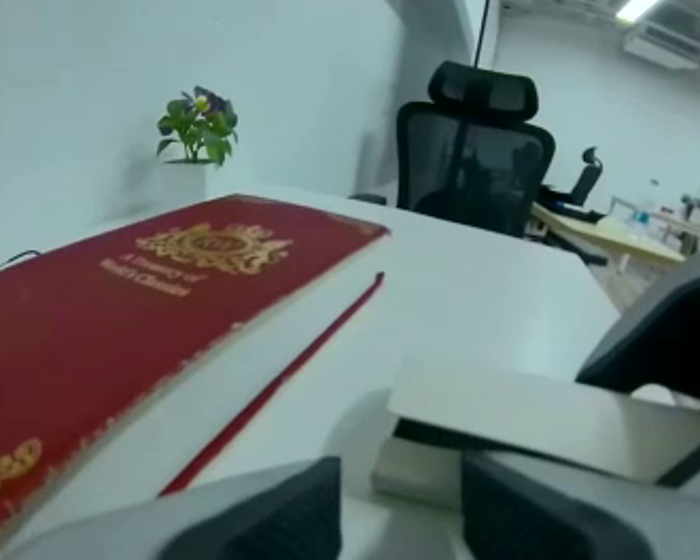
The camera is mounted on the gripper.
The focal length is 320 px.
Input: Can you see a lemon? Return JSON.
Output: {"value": false}
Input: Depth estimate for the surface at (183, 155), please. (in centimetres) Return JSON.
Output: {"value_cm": 36.1}
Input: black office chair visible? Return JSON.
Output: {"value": true}
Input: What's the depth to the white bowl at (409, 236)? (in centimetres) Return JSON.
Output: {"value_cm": null}
